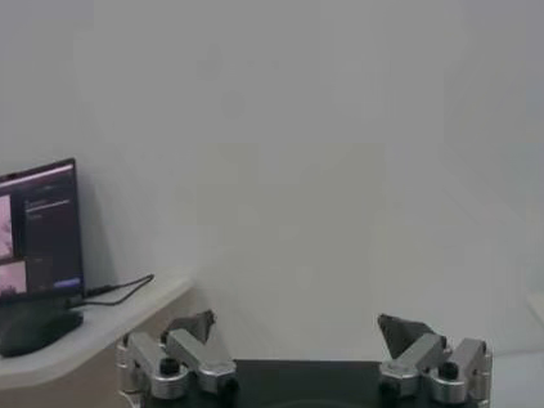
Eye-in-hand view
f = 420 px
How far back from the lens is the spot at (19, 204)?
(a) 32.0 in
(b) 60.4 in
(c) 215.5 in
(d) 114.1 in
(a)
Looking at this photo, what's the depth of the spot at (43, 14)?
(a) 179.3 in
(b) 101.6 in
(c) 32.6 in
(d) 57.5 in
(c)
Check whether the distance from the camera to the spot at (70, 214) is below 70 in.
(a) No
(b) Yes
(b)
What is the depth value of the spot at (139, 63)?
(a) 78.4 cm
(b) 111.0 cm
(a)
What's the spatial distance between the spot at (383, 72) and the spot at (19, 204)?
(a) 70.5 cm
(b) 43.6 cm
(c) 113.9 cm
(a)
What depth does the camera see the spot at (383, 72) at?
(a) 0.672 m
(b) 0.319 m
(a)
